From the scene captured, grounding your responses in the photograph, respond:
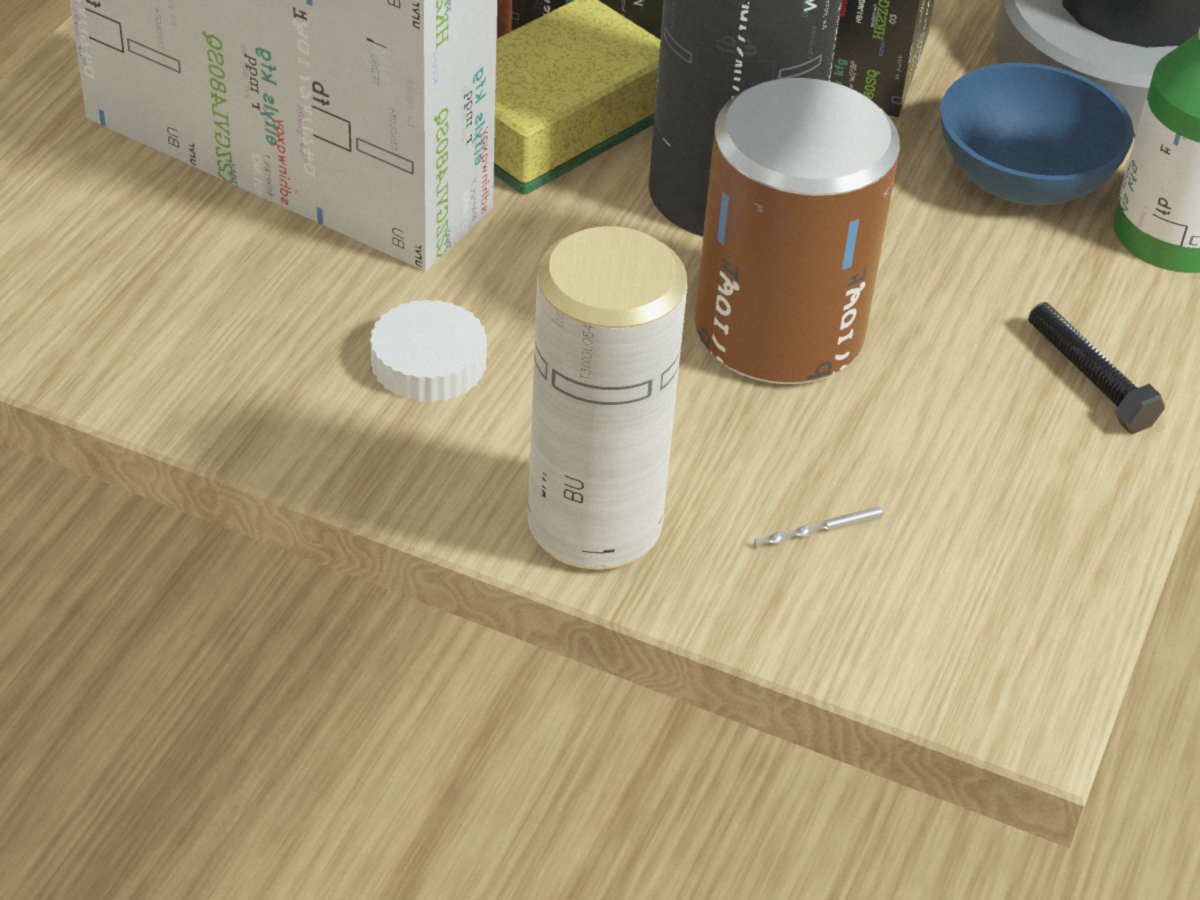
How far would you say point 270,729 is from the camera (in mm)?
1793

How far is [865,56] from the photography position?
1.066 m

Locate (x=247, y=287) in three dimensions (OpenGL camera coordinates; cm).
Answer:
(-15.3, 7.1, -97.5)

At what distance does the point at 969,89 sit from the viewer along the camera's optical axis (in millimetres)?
1060

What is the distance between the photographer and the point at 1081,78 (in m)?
1.059

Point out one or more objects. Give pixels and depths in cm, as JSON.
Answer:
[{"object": "sponge", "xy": [570, 91], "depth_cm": 102.6}, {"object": "bowl", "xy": [1034, 132], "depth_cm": 107.2}]

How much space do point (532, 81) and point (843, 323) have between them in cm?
20.4

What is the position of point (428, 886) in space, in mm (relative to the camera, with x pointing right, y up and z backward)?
(-130, -330, -1696)

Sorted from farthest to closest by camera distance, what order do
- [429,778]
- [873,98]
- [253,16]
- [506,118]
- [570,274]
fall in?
[429,778]
[873,98]
[506,118]
[253,16]
[570,274]

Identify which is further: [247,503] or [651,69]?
[651,69]

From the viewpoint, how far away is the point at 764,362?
0.936 metres

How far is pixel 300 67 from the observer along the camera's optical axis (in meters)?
0.950

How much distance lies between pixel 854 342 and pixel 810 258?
0.064 metres

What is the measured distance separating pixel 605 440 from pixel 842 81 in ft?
1.107

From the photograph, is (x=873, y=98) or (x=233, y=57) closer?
(x=233, y=57)

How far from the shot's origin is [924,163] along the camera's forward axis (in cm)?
106.1

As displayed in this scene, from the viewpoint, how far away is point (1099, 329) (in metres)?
0.983

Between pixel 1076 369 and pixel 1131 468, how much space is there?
0.060 m
